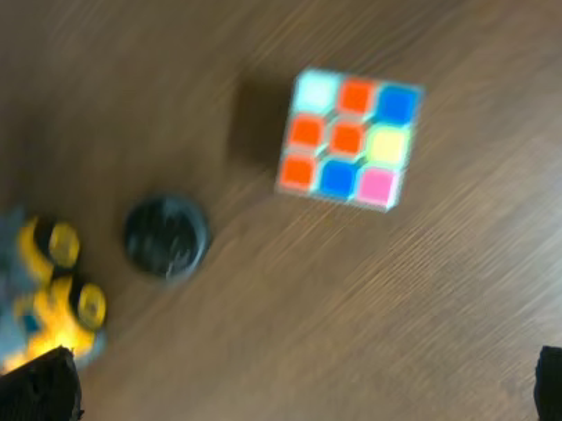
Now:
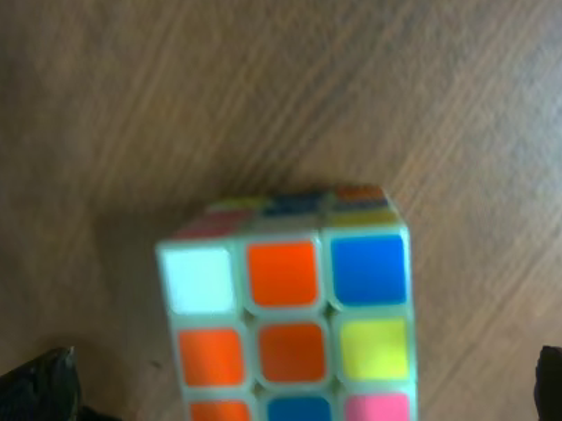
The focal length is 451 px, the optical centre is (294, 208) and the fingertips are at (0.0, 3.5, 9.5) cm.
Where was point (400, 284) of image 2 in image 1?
[407, 116]
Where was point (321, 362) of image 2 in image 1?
[358, 145]
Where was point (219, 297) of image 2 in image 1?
[322, 103]
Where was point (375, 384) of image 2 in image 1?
[381, 164]
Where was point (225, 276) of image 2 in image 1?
[328, 93]
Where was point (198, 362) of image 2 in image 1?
[300, 132]
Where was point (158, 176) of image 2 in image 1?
[287, 67]
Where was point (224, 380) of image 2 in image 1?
[310, 143]
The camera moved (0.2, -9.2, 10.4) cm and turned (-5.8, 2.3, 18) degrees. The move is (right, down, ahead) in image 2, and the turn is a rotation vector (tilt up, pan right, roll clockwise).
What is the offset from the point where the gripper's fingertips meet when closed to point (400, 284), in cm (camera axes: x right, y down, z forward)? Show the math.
In image 1: (407, 116)
Lens distortion: small
Without the rotation = (407, 116) rotated by (5.8, -2.3, -18) degrees = (350, 40)
Disparity in y = 40 - 284 = -244 px
Pixels from centre = 40 - 208 = -168 px
Depth = (focal length × move down - pixels from centre × move ahead) / disparity = (451 × (-9.2) - (-168) × 10.4) / (-244) = (-4149.2 - (-1747.2)) / (-244) = -2402 / (-244) = 9.8 cm
Right of the camera = (x - centre x) × depth / focal length = (400 - 294) × 9.8 / 451 = 2.3 cm
Down from the camera = (y - centre y) × depth / focal length = (284 - 208) × 9.8 / 451 = 1.7 cm
Offset = (right, down, depth) - fingertips = (2.3, 1.7, 9.8) - (0.0, 3.5, 9.5) = (2.3, -1.8, 0.3) cm
Would closing now pinch that exact spot? maybe
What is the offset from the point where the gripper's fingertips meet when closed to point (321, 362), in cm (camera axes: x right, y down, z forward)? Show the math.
In image 1: (358, 145)
Lens distortion: small
Without the rotation = (358, 145) rotated by (5.8, -2.3, -18) degrees = (311, 84)
Disparity in y = 84 - 362 = -278 px
Pixels from centre = 84 - 208 = -124 px
Depth = (focal length × move down - pixels from centre × move ahead) / disparity = (451 × (-9.2) - (-124) × 10.4) / (-278) = (-4149.2 - (-1289.6)) / (-278) = -2859.6 / (-278) = 10.3 cm
Right of the camera = (x - centre x) × depth / focal length = (321 - 294) × 10.3 / 451 = 0.6 cm
Down from the camera = (y - centre y) × depth / focal length = (362 - 208) × 10.3 / 451 = 3.5 cm
Offset = (right, down, depth) - fingertips = (0.6, 3.5, 10.3) - (0.0, 3.5, 9.5) = (0.6, 0.0, 0.8) cm
Would closing now pinch that exact spot? maybe
